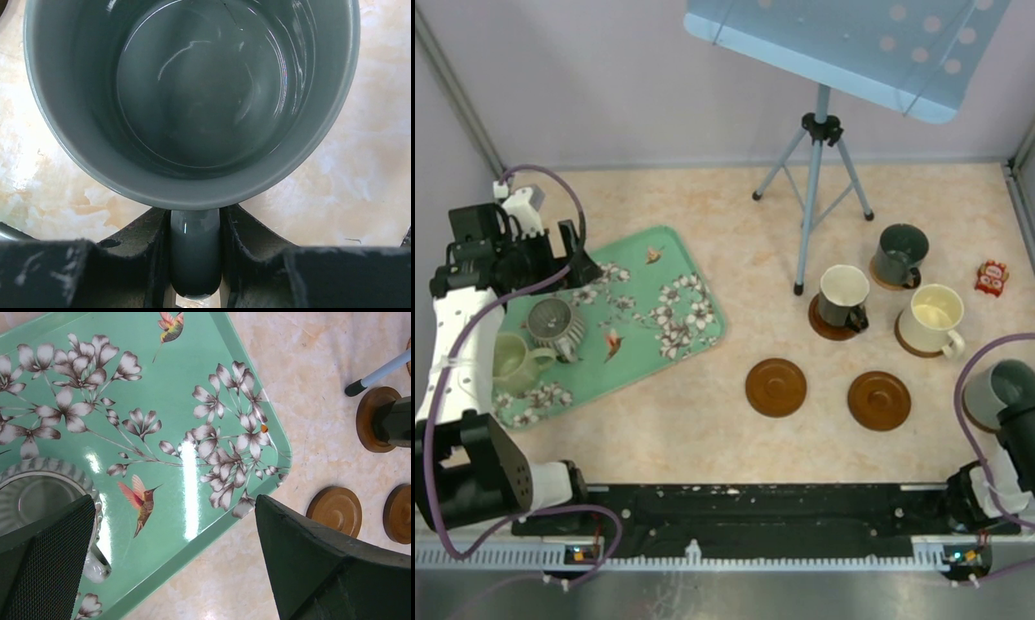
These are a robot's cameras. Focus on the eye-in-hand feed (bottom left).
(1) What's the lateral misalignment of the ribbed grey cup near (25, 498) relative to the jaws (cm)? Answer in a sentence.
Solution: To be in line with the ribbed grey cup near (25, 498), the fingertips should slide 14.8cm left.
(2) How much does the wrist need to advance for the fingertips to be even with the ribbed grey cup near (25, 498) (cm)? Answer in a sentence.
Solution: Measured along the approach axis, the fingertips are short of the ribbed grey cup near (25, 498) by 7.1cm.
